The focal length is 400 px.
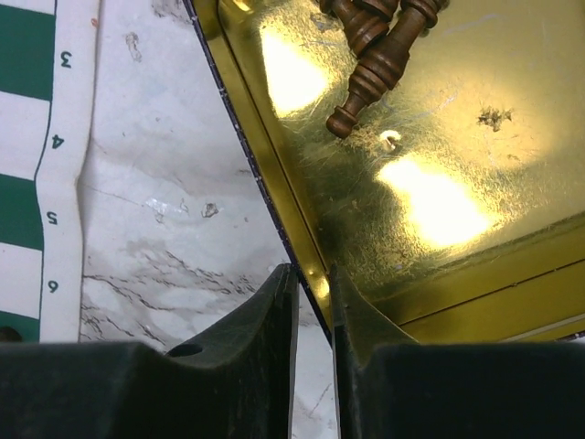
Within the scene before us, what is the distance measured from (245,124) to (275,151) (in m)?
0.018

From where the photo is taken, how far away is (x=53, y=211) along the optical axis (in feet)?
0.657

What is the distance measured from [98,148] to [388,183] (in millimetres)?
135

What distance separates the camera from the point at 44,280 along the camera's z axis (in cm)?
21.0

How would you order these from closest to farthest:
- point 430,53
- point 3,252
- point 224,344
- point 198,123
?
1. point 224,344
2. point 430,53
3. point 198,123
4. point 3,252

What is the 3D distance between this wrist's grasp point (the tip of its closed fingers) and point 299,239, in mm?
23

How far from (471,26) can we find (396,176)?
66mm

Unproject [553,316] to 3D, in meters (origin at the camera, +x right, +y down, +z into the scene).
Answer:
(0.118, 0.044, 0.168)

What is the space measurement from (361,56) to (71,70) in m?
0.130

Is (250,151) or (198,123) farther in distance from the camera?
(198,123)

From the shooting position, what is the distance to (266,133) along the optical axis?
17.2 cm

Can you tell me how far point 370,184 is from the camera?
6.75 inches

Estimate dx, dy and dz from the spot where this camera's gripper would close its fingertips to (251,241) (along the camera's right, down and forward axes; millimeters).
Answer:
(-27, -9, 43)

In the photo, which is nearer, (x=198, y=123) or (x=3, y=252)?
(x=198, y=123)

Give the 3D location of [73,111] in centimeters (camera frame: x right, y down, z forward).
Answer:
(-9.9, -4.9, 19.0)

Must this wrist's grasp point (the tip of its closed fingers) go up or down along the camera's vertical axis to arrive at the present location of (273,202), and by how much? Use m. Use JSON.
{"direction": "up", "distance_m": 0.027}

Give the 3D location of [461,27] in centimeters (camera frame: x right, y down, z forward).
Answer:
(6.7, -7.6, 15.2)

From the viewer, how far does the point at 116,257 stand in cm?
20.3

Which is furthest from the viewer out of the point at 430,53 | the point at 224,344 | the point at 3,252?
the point at 3,252

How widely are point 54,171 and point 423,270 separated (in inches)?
7.00

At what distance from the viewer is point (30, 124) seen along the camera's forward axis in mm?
193

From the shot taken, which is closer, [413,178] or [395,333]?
[395,333]

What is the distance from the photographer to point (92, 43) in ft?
0.598

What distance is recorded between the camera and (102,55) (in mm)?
183

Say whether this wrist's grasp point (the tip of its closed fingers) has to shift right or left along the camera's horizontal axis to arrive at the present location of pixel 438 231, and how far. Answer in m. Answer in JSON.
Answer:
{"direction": "right", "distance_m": 0.057}

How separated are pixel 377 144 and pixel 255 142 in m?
0.051

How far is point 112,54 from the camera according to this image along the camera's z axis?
182mm
